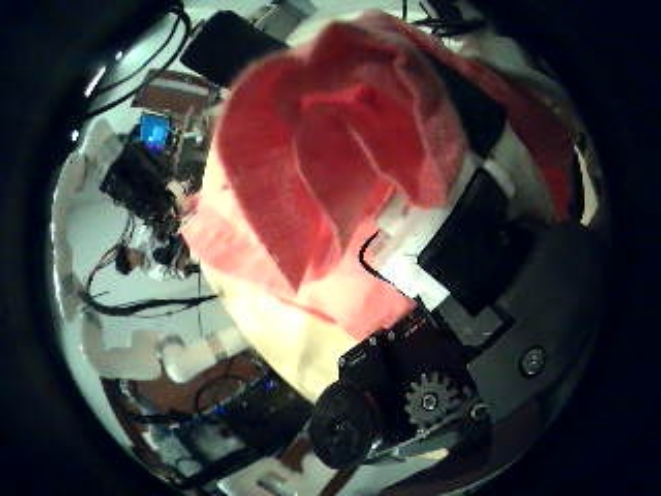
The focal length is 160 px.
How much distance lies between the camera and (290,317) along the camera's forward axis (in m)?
0.278

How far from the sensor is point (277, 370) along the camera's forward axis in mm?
343

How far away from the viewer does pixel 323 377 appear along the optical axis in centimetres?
25.4

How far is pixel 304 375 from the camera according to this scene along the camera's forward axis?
28.4 centimetres

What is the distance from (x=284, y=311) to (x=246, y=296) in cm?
14.0

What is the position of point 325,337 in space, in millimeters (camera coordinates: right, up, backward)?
(-1, -159, -238)

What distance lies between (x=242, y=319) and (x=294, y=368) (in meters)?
0.209

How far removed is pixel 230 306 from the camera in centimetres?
43.5

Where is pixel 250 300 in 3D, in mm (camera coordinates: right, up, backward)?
(-185, -141, -351)

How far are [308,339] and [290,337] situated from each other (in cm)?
5.3

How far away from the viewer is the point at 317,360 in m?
0.256

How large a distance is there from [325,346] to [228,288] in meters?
0.349

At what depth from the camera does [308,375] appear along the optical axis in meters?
0.277

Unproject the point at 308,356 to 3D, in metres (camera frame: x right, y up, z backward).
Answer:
(-0.034, -0.224, -0.267)

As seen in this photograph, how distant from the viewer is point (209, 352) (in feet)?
1.071

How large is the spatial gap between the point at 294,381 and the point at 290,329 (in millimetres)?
182

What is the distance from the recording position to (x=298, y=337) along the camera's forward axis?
0.274 m
